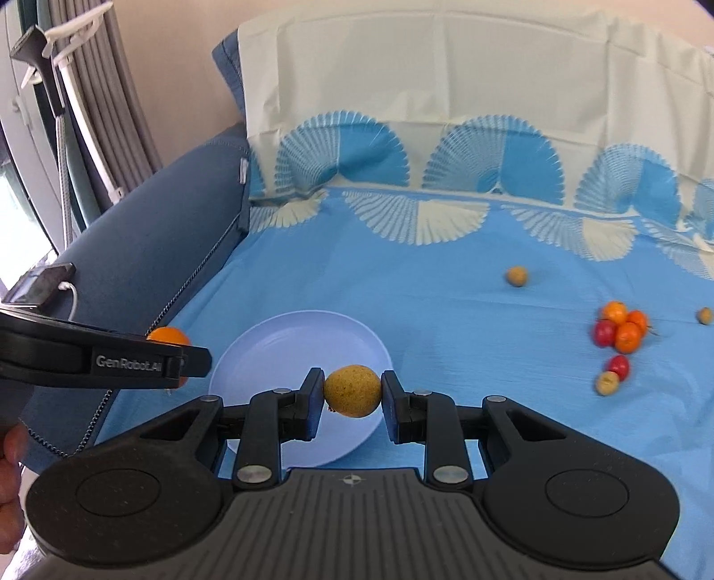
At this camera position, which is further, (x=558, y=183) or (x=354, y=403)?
(x=558, y=183)

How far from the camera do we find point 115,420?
299 millimetres

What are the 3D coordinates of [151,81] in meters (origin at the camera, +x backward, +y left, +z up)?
(-0.690, 0.597, 0.642)

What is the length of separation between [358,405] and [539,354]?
291 mm

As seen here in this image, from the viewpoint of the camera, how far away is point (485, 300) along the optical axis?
0.401m

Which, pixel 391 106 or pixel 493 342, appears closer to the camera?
pixel 493 342

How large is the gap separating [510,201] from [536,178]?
0.227ft

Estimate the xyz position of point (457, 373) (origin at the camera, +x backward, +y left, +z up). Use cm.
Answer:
(-33.5, -10.9, -7.8)

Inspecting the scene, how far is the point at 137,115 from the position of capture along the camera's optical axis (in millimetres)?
741

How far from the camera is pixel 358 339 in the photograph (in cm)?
36.7

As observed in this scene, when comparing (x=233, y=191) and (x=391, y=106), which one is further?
(x=233, y=191)

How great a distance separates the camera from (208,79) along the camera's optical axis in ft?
2.228

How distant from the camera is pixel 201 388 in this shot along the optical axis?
0.343m

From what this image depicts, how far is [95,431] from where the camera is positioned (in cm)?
27.5

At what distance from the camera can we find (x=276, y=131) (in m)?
0.551

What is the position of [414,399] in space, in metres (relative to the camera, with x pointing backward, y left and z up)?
(-0.102, -0.019, -0.031)

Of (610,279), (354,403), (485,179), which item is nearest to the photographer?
(354,403)

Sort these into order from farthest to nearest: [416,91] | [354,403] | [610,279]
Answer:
[416,91] > [610,279] > [354,403]

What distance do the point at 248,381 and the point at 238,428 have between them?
0.910 feet

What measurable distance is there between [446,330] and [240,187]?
460 mm

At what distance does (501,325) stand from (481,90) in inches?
15.62

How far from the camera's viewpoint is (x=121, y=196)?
659 millimetres

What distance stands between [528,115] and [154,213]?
630 millimetres
